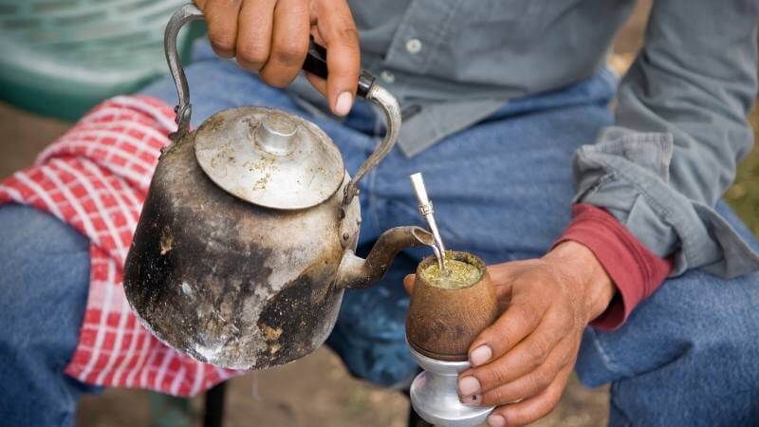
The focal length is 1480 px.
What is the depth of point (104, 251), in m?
1.481
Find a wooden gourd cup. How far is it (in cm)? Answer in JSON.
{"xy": [450, 312], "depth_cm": 119.5}
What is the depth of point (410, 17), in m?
1.595
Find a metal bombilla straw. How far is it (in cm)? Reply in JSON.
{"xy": [428, 216], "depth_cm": 122.4}
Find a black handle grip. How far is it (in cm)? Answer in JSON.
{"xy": [322, 71], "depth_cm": 130.4}
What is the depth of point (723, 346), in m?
1.447
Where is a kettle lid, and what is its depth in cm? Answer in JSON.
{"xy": [269, 157], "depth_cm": 121.2}
